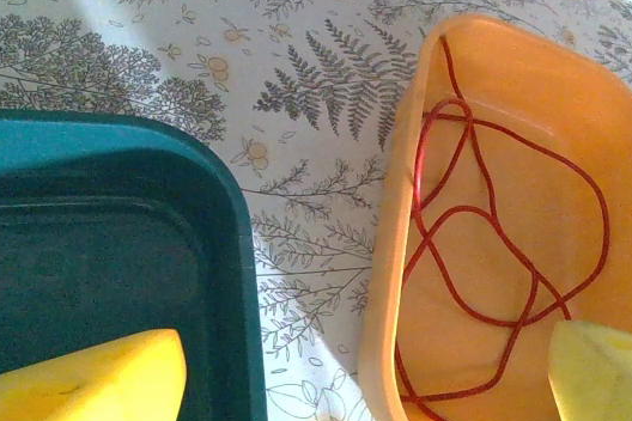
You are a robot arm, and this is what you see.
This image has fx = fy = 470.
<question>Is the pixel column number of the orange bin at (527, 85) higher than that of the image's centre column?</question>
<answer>Yes</answer>
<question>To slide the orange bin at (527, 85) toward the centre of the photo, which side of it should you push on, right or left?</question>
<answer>Right</answer>
